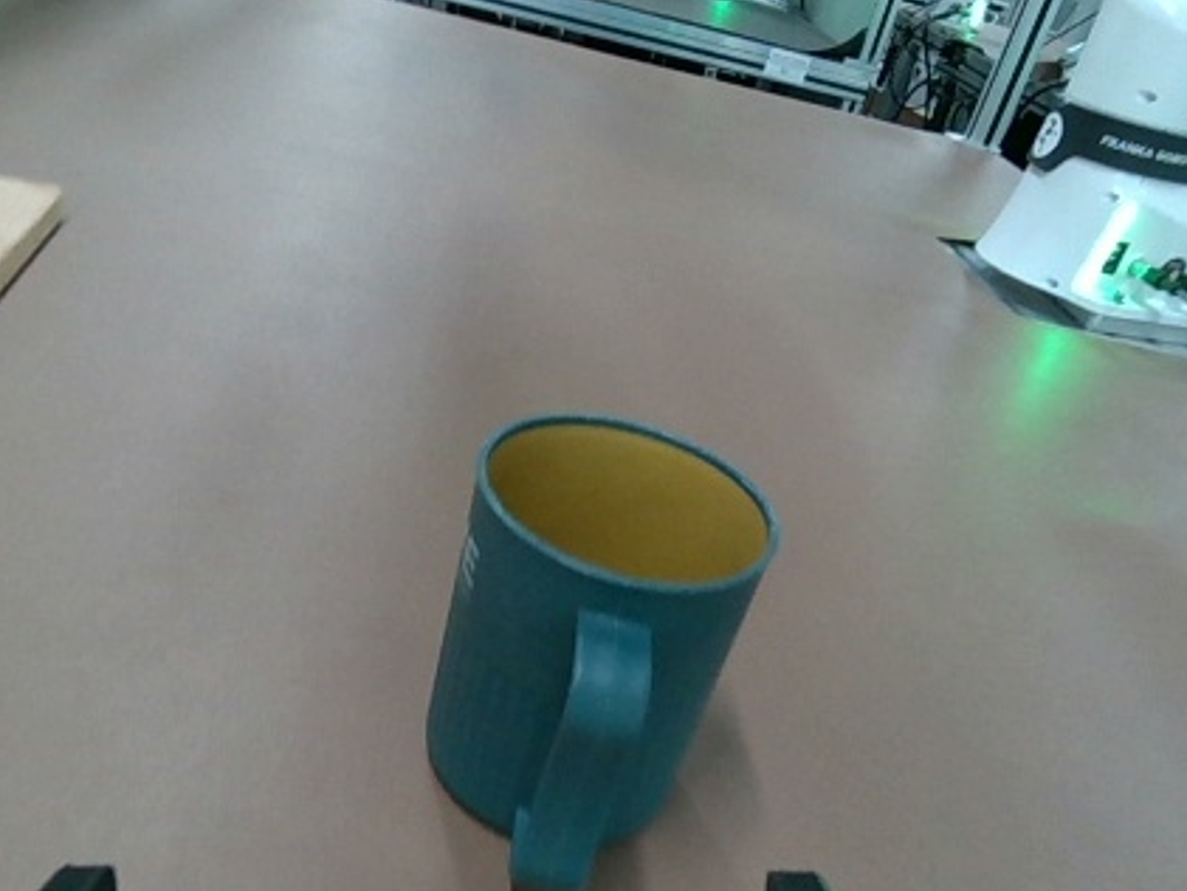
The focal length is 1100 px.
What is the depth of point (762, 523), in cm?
29.0
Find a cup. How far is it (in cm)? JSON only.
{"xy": [638, 593], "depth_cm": 25.1}
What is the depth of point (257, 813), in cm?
28.9
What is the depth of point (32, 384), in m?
0.448
